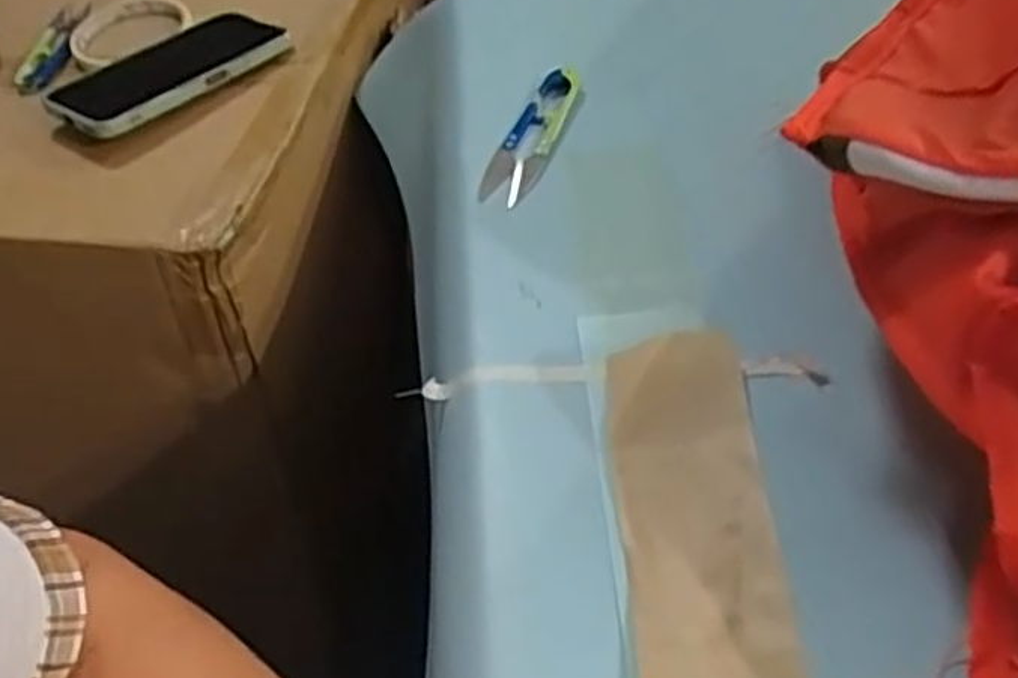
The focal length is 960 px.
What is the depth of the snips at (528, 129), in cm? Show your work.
Edges: (567, 68), (482, 201)
Actual size parallel to the image plane ≈ 8.8 cm
Size in the image = √((567 - 482)² + (201 - 68)²) = 158 px
Distance from the camera = focal length · actual size / size in the image = 960 · 8.8 / 158 = 53.5 cm
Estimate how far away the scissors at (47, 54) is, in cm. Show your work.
Edges: (86, 2), (22, 95)
Actual size parallel to the image plane ≈ 8.1 cm
Size in the image = √((86 - 22)² + (95 - 2)²) = 113 px
Distance from the camera = focal length · actual size / size in the image = 960 · 8.1 / 113 = 68.8 cm
